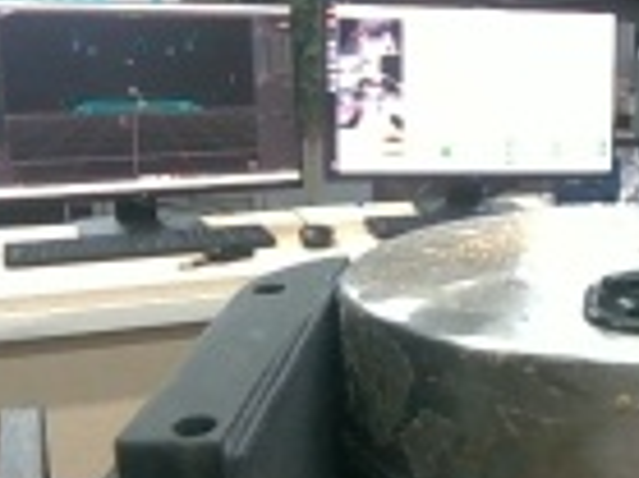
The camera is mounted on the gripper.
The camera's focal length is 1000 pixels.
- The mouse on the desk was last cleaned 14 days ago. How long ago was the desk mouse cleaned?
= 14 days ago
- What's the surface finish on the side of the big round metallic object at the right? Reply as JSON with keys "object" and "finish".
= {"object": "round metallic object", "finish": "mottled and blotchy"}
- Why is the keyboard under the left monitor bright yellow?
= It isn't yellow, that keyboard is dark.
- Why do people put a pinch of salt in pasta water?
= It seasons the pasta as it cooks.
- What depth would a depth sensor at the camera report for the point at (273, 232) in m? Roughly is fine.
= 1.7
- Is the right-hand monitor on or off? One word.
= On
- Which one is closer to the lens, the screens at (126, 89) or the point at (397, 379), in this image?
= point at (397, 379)
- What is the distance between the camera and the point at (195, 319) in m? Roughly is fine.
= 1.4
